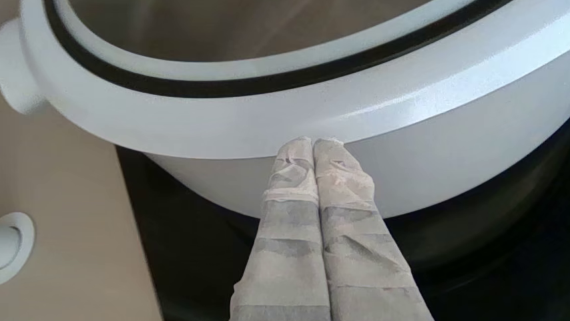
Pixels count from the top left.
Quick one: depth of the pot @ [448, 132] in metres? Answer in JSON.
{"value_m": 0.168}
Measure the point at [551, 261] to the pot @ [448, 132], straight line. Measure in metres. Answer in JSON.
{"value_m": 0.094}
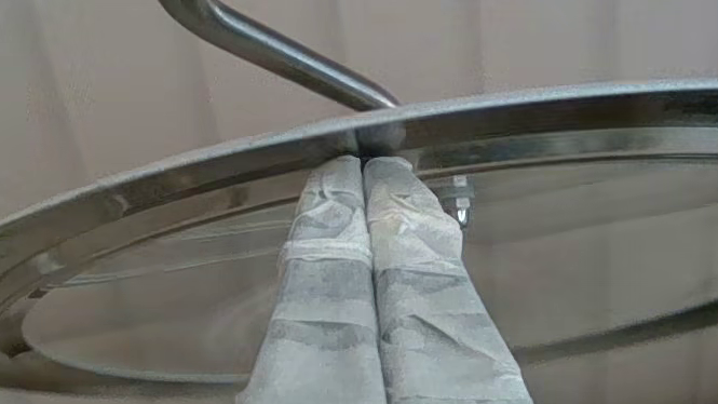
Quick one: depth of the point at [615, 68] in metres? Answer in JSON.
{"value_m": 0.404}
Measure the point at [541, 38] to the point at [537, 61], straight line. Measure in metres. Answer in JSON.
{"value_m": 0.012}
